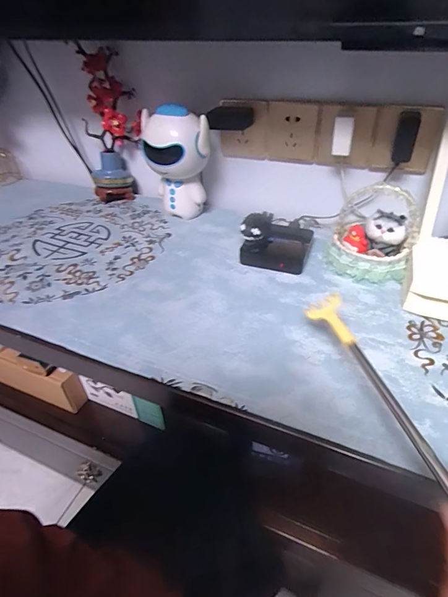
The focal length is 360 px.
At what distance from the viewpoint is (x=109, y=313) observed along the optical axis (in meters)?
0.460

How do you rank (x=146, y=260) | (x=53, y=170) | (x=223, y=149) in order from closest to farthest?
1. (x=146, y=260)
2. (x=223, y=149)
3. (x=53, y=170)

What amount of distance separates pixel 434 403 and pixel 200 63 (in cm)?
55.1

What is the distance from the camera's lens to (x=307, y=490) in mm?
551

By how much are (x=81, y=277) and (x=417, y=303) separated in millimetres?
460

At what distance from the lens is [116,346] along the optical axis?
41.6 cm

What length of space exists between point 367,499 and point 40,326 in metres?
0.527

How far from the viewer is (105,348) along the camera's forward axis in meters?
0.414

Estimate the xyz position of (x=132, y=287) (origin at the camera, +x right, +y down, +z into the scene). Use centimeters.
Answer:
(-13.0, -1.5, 50.5)

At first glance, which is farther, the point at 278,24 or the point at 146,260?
the point at 278,24

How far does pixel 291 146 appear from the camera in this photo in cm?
58.7

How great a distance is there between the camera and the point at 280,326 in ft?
1.429

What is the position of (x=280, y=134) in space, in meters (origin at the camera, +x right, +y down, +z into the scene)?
(0.092, -0.268, 0.579)

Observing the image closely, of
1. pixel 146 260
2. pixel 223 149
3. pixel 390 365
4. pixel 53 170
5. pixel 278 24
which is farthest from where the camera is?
pixel 53 170

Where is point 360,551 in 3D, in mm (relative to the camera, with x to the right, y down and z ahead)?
(202, 376, 527)

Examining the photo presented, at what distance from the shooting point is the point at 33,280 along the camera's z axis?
520 millimetres

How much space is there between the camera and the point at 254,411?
34.8 centimetres

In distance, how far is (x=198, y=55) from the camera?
1.673 feet

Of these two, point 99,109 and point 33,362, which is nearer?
point 33,362

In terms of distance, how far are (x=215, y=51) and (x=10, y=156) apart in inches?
22.13

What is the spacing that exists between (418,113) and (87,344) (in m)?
0.537

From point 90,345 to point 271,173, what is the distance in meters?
0.423

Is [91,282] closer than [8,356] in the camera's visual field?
Yes
